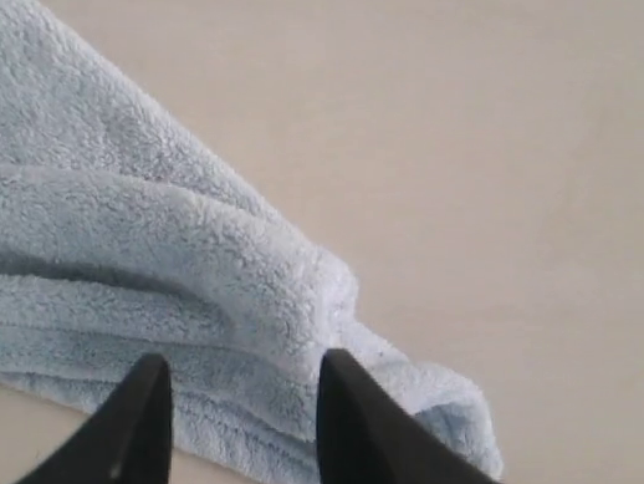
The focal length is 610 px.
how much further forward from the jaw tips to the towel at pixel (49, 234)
13.2cm.
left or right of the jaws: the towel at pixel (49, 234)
Left.
